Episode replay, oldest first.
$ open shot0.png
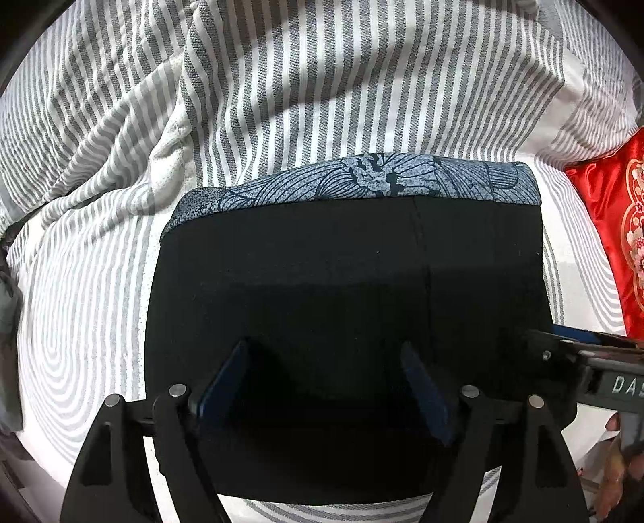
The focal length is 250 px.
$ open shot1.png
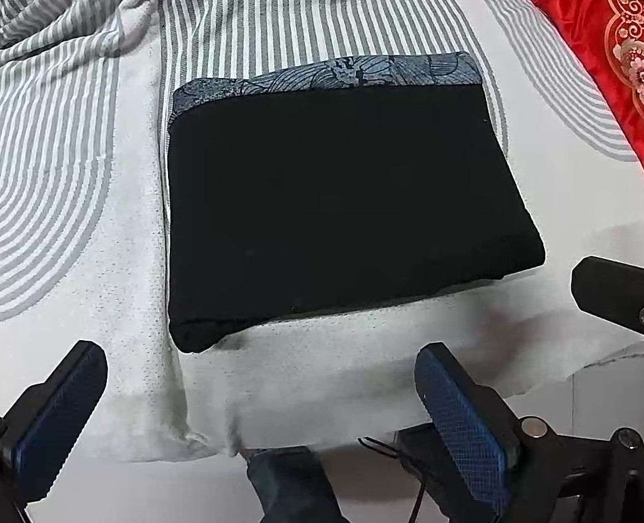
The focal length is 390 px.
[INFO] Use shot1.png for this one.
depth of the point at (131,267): 32.1 cm
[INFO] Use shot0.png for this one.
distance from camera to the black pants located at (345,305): 11.2 cm
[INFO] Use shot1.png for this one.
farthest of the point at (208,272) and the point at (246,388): The point at (246,388)
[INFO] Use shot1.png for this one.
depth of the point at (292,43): 37.7 cm
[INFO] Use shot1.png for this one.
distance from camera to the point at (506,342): 35.1 cm
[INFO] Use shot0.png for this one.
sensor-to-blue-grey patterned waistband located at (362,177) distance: 12.6 cm
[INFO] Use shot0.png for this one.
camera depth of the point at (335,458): 8.7 cm
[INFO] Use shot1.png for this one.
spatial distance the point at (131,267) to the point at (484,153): 31.7 cm
